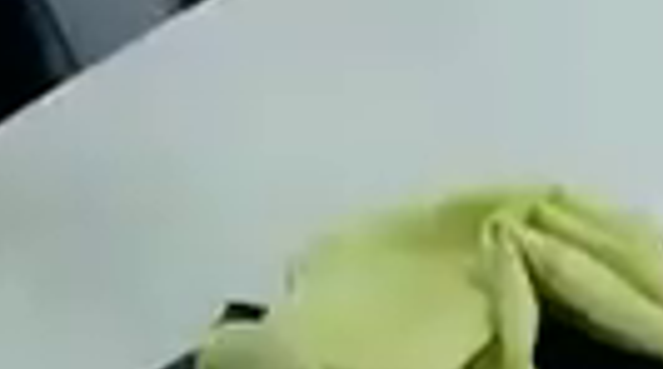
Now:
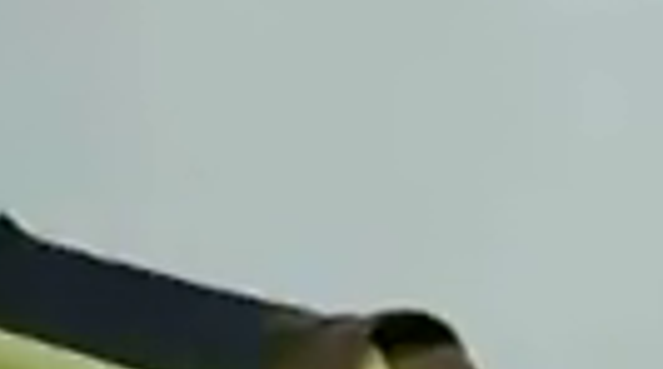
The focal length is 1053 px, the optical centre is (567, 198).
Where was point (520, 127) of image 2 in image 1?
out of view
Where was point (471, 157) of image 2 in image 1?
out of view
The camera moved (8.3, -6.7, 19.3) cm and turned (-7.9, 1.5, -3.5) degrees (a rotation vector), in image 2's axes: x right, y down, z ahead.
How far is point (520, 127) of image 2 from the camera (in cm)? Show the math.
Match in image 1: out of view, so can't triangulate
Depth by eye ≈ 29.9 cm
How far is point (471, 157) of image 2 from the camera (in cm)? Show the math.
Match in image 1: out of view, so can't triangulate
Depth by eye ≈ 29.0 cm
